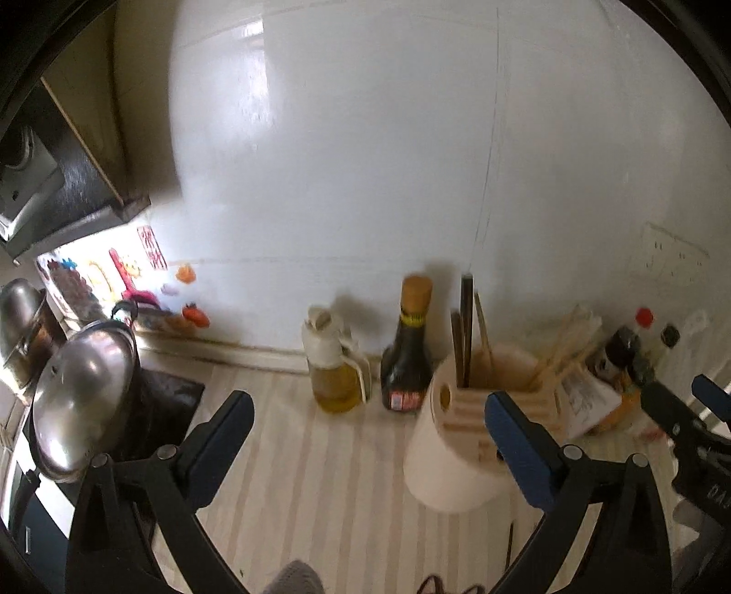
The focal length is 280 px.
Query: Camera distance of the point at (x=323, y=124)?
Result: 8.7 inches or so.
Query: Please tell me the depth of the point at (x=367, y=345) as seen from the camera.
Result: It's roughly 16.8 inches from the lens.
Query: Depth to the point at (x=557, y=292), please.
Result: 12.7 inches.
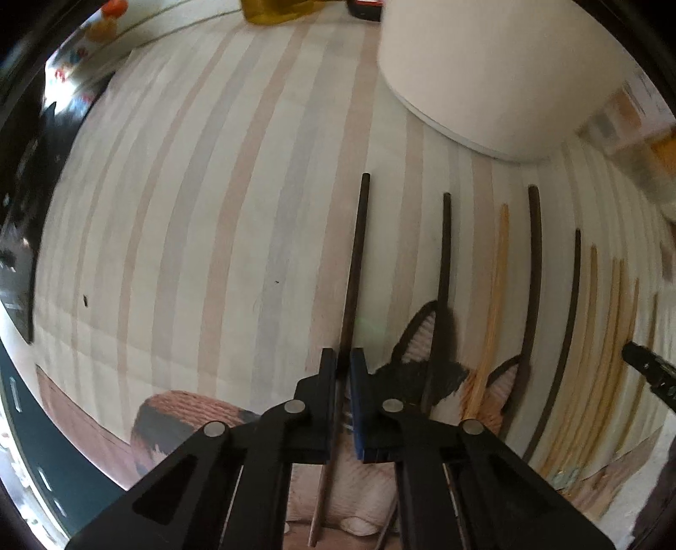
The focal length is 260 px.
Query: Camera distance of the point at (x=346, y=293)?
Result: 4.6 inches or so.
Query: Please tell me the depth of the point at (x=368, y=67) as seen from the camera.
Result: It's roughly 5.2 inches from the lens.
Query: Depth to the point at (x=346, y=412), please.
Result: 4.5 inches.
